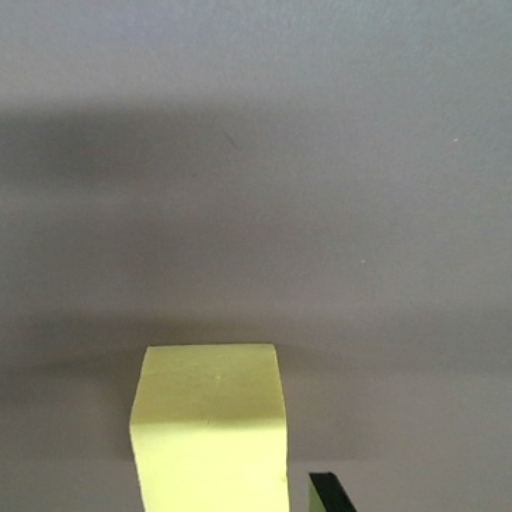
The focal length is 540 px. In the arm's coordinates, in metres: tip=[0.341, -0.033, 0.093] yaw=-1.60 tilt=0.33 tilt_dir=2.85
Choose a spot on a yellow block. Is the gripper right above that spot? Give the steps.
Yellow block: at (206, 415)
Spot straight below the gripper: (178, 320)
Offset right in the picture ~ 0.015 m
Offset up in the picture ~ -0.017 m
Picture right, in the arm's axes = (cos(yaw), sin(yaw)) = (cos(-1.60), sin(-1.60)) = (-0.029, -1.000)
Picture up, in the arm's axes = (-sin(yaw), cos(yaw)) = (1.000, -0.029)
Move = offset right * picture right + offset up * picture up = 0.015 * (-0.029, -1.000) + (-0.017) * (1.000, -0.029) = (-0.017, -0.015) m
Goal = tip + move = (0.341, -0.033) + (-0.017, -0.015) = (0.324, -0.048) m
Distance to move = sqrt((-0.017)**2 + (-0.015)**2) = 0.023 m
Lined up (within 0.02 m)? 0.023 >= 0.02, so no
